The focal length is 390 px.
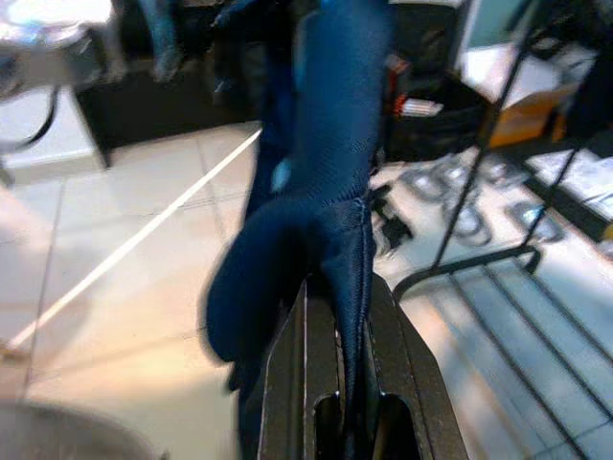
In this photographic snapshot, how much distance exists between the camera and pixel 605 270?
3.871ft

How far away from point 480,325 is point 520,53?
681 mm

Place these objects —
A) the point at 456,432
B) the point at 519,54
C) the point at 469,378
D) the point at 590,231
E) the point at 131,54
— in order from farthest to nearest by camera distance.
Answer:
1. the point at 590,231
2. the point at 469,378
3. the point at 519,54
4. the point at 131,54
5. the point at 456,432

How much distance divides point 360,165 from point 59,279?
1.320m

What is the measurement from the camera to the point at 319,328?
72mm

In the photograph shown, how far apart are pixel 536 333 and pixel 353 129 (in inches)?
44.65

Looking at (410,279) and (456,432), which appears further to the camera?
(410,279)

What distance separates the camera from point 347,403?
0.220 feet

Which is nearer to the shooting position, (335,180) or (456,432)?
(456,432)

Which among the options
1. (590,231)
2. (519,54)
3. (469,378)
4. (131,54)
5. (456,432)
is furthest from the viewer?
(590,231)

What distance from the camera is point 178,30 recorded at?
0.285m

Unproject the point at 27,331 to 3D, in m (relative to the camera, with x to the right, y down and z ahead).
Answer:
(-0.759, 0.293, 1.059)

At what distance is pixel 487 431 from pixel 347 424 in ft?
3.263

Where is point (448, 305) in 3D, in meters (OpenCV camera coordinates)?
(0.400, 0.228, 1.084)

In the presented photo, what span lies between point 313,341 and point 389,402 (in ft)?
0.052

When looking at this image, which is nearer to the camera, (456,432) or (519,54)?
(456,432)

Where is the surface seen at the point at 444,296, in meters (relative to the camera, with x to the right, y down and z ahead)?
(0.397, 0.207, 1.105)

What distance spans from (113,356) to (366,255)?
1114 mm

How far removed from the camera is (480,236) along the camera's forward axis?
1.279 m

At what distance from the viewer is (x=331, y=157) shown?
0.100m

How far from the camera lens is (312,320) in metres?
0.073

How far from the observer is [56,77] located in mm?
277

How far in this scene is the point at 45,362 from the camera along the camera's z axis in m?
1.004
